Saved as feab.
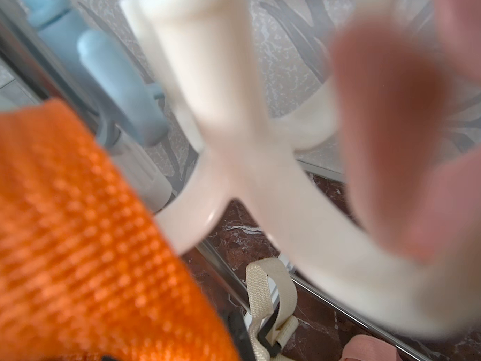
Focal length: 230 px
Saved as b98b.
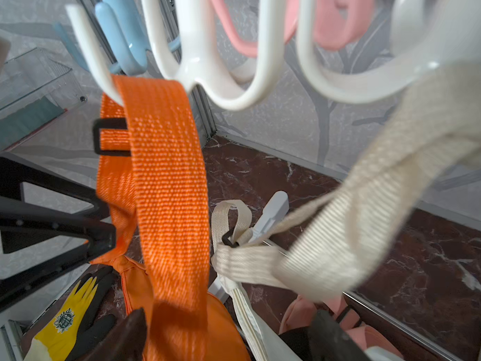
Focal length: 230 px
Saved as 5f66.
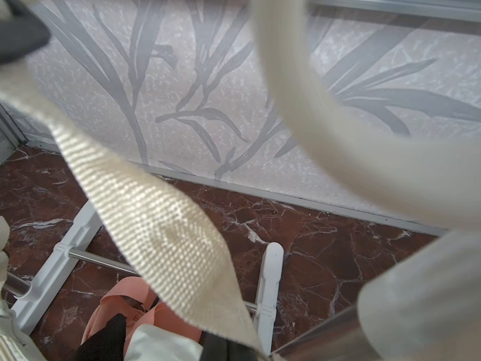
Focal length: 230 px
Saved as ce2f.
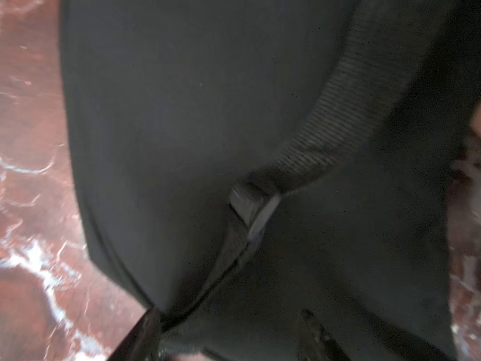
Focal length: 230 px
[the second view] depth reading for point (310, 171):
62.0 centimetres
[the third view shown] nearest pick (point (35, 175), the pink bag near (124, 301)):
the pink bag near (124, 301)
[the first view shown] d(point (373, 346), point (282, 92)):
43.8 centimetres
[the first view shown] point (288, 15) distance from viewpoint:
39.5 centimetres
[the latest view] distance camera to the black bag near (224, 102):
10.8 centimetres
